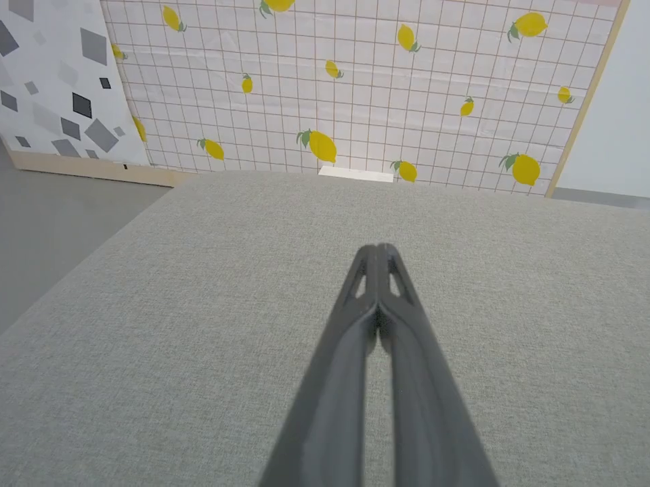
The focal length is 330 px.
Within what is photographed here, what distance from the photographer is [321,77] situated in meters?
0.854

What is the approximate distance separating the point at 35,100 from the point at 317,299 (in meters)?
1.288

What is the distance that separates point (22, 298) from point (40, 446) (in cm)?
81.7

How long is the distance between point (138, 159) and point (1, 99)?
0.461 metres

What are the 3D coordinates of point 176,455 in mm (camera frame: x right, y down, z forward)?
(-88, 126, 206)

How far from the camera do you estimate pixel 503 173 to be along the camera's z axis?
2.945 ft

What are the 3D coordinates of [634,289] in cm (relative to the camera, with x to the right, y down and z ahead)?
(28.9, 4.4, 27.6)

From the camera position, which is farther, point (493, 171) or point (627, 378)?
point (493, 171)

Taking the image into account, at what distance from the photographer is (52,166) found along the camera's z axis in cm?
123.3

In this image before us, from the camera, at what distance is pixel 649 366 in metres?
0.216

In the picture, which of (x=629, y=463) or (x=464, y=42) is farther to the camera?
(x=464, y=42)

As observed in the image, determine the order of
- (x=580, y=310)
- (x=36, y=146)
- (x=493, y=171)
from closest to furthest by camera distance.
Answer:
(x=580, y=310) < (x=493, y=171) < (x=36, y=146)

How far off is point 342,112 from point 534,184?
1.947 feet

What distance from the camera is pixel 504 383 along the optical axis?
218mm

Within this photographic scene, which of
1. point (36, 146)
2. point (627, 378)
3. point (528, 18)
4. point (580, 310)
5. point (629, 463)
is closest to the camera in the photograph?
point (629, 463)

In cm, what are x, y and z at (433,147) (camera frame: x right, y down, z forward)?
(30.5, -27.2, 89.8)

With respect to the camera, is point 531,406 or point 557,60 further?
point 557,60

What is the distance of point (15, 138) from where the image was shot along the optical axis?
46.81 inches

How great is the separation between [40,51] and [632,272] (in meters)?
1.424

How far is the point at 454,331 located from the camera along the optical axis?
253 millimetres

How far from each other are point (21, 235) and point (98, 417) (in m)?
1.076

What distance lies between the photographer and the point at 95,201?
3.738ft

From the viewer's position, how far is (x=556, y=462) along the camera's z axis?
0.182 metres
